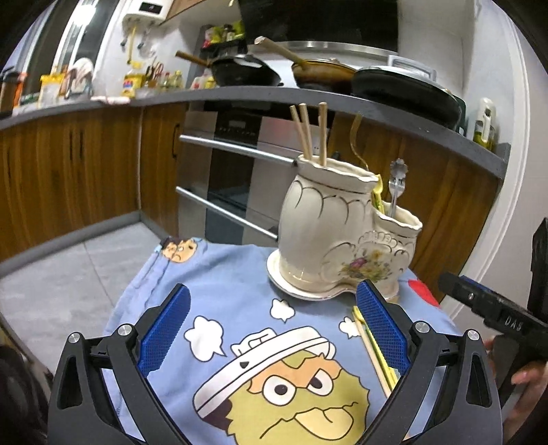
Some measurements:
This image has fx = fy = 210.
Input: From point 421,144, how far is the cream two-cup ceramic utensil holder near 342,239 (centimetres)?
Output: 36.2 centimetres or so.
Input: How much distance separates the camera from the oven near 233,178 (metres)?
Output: 0.663 metres, roughly.
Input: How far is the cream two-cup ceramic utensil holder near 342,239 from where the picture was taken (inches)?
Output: Somewhere near 7.2 inches.
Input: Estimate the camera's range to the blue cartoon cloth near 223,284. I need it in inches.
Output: That's 9.0 inches.
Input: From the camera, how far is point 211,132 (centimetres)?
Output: Roughly 65.9 centimetres.
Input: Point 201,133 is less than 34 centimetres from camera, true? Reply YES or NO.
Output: NO.
